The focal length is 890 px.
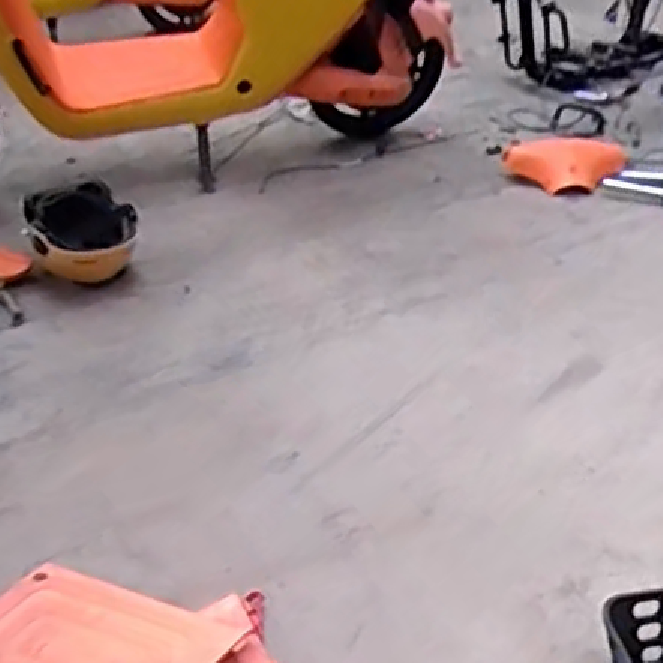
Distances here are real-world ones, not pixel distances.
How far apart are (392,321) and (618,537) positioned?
618 millimetres

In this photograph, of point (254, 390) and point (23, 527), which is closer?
point (23, 527)

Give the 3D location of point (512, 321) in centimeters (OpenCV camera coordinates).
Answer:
(35.2, -1.8, 175.8)

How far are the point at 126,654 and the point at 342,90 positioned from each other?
158.8 cm

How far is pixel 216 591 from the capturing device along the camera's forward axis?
118.1 centimetres

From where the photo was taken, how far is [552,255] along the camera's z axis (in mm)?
1986

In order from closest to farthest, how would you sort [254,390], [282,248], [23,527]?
[23,527]
[254,390]
[282,248]

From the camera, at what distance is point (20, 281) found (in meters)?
1.804

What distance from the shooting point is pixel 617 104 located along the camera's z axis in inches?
107.41

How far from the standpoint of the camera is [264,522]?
1.288 meters

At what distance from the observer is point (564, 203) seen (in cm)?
220.4

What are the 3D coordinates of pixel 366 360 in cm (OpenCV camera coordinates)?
(6.4, 5.4, 163.9)

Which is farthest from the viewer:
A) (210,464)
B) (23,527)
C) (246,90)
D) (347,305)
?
(246,90)

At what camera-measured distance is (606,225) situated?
213.1 cm

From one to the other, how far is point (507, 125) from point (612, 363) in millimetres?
1194

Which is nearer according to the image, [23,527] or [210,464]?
[23,527]

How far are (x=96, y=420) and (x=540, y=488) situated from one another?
735 millimetres

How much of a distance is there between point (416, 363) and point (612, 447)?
1.207ft

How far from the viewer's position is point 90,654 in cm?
103.2

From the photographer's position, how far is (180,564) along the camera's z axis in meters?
1.215

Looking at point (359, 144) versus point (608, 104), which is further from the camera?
point (608, 104)

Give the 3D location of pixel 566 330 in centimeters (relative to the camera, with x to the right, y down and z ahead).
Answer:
(45.0, 0.0, 173.3)

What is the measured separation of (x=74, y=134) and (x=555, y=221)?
1187 mm
